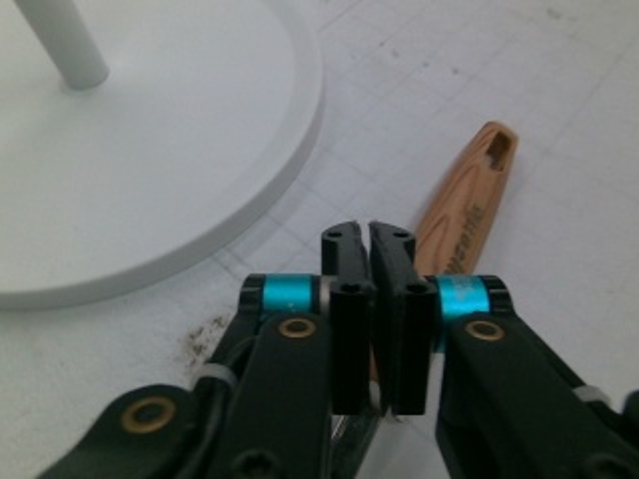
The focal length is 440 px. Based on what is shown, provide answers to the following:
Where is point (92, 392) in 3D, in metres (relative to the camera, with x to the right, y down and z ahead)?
(-0.070, 0.047, 0.134)

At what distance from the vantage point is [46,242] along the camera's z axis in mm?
150

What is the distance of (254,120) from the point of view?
0.178 metres

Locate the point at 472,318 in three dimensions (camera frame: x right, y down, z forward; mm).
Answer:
(26, 13, 73)

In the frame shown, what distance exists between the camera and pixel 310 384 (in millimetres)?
57

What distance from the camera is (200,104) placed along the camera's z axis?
0.183 metres

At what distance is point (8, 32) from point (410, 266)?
0.757ft

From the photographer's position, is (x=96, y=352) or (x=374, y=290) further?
(x=96, y=352)

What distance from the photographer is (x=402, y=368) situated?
0.076 meters

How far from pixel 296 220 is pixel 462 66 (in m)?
0.117

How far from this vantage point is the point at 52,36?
6.63 inches

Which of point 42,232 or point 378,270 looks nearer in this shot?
point 378,270

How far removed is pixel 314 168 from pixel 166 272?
0.231 feet

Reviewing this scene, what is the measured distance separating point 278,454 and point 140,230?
4.84 inches

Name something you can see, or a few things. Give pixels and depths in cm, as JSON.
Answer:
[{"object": "handle", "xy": [472, 200], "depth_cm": 14.6}]

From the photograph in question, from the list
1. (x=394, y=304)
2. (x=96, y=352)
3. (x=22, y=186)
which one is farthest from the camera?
(x=22, y=186)

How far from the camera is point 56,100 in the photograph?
18.5 centimetres

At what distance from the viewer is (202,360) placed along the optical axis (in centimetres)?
13.8
